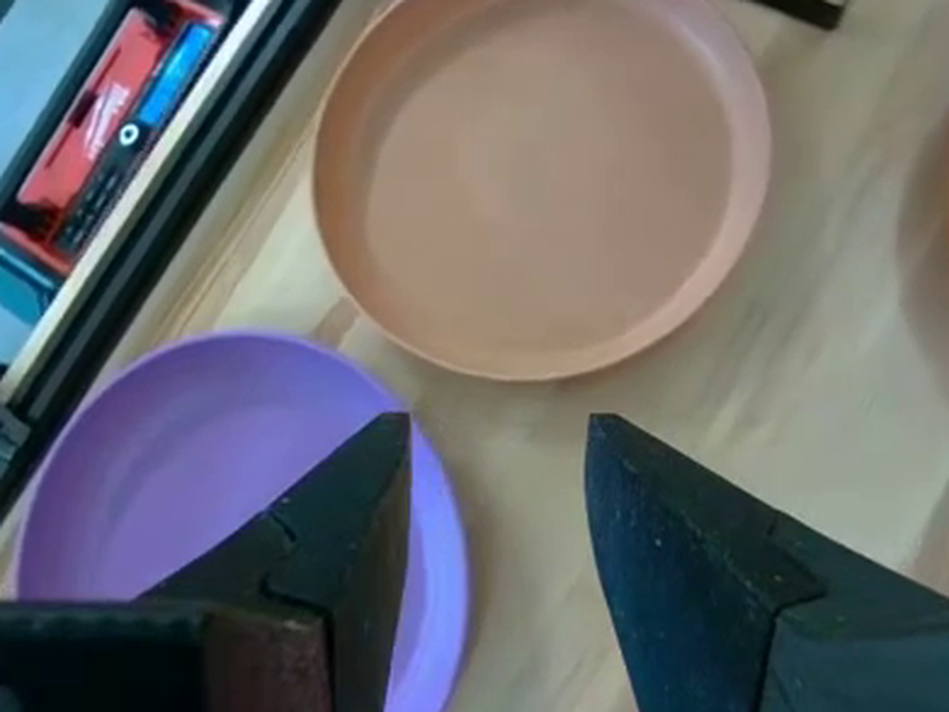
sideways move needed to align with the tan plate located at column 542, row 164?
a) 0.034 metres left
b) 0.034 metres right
b)
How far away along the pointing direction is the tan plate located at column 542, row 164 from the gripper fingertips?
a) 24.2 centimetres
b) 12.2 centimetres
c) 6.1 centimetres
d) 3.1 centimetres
a)
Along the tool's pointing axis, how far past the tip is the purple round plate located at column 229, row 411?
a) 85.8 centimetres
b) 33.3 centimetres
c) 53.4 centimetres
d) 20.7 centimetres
d)
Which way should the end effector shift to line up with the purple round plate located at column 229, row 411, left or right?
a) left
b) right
a)
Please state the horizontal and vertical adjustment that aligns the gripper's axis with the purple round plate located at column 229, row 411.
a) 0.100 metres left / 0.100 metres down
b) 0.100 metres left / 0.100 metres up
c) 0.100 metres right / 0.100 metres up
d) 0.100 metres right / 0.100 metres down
a)
